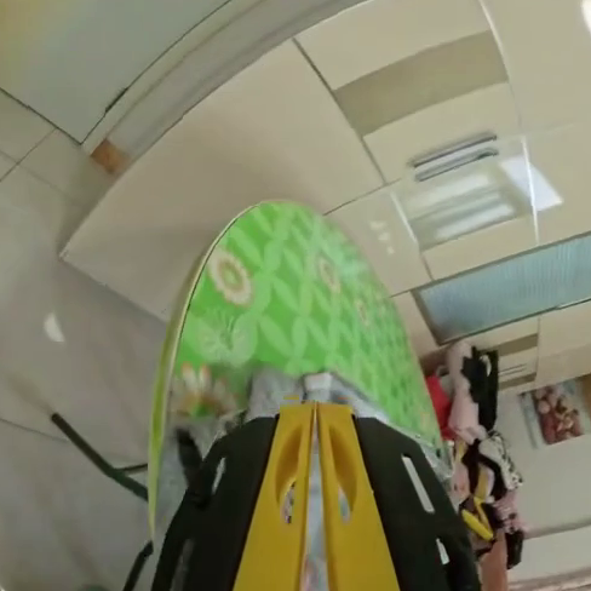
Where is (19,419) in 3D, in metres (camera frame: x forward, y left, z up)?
(0.747, 0.801, -0.283)

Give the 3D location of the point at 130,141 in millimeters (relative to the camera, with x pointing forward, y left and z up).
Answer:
(1372, 696, 719)

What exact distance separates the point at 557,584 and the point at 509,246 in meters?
2.22

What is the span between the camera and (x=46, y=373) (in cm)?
89.0

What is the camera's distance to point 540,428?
219.2 centimetres

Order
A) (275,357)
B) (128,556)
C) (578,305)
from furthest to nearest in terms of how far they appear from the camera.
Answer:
(578,305), (128,556), (275,357)

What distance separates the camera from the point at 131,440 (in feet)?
3.42

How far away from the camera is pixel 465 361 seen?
1.63 m

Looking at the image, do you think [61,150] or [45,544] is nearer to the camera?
[45,544]

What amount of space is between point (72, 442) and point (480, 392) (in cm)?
178.0

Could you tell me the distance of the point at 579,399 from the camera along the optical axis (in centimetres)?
210.0

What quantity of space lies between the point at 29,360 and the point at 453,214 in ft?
4.79

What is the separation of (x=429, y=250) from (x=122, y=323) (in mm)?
1200

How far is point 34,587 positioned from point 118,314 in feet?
3.23

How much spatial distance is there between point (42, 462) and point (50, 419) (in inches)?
5.21

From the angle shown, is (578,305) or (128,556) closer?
(128,556)

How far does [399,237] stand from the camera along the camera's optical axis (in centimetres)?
122.3

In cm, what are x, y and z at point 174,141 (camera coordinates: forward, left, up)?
(89.3, 32.0, 44.2)

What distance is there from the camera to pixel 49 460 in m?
0.76

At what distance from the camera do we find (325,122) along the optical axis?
90.3cm

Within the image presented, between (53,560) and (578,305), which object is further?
(578,305)

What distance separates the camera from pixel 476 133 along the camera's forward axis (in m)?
0.91

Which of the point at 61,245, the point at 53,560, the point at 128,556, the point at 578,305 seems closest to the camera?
the point at 53,560
